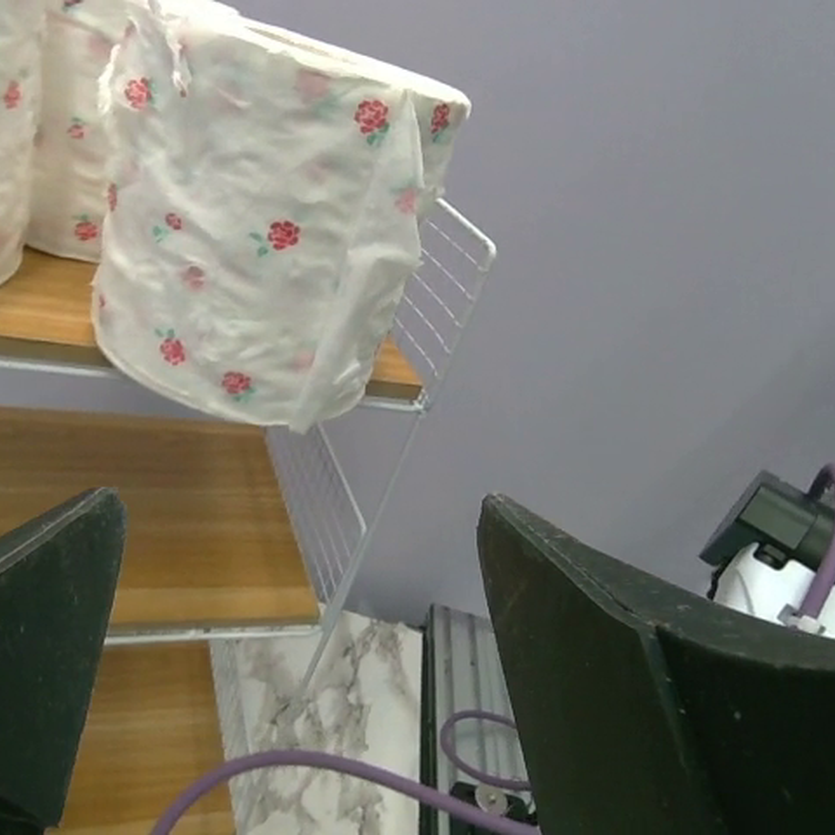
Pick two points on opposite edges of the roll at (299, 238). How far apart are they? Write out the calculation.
True size ≈ 10.1 cm
Endpoints: (110, 175), (409, 275)
Size in pixels = √((409 - 110)² + (275 - 175)²) = 315 px
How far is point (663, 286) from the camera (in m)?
0.558
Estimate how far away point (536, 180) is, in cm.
52.1
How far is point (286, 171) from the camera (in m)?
0.192
